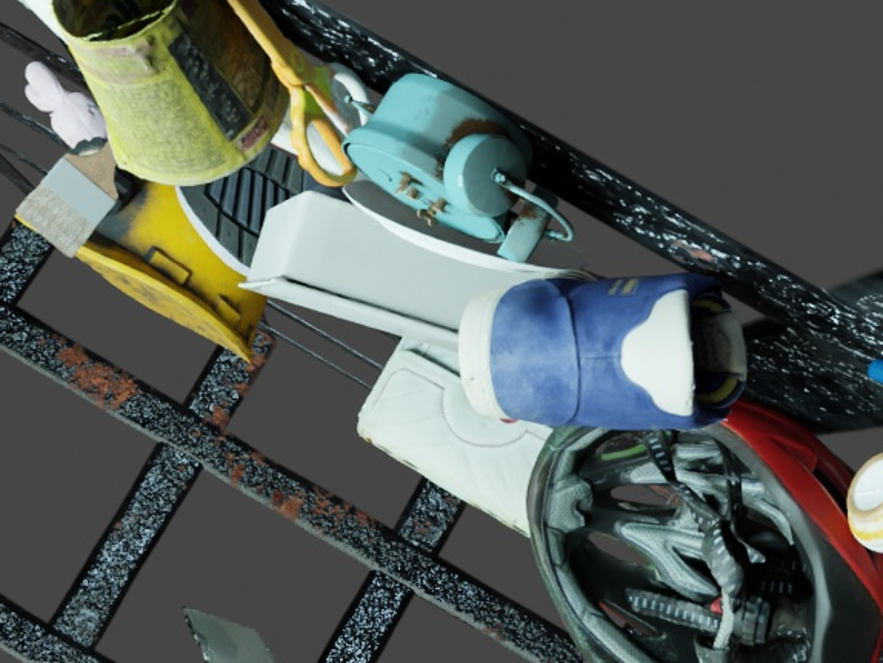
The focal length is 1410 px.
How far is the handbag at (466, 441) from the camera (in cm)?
123.4
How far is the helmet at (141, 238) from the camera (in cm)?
123.3
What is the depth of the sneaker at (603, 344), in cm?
74.7
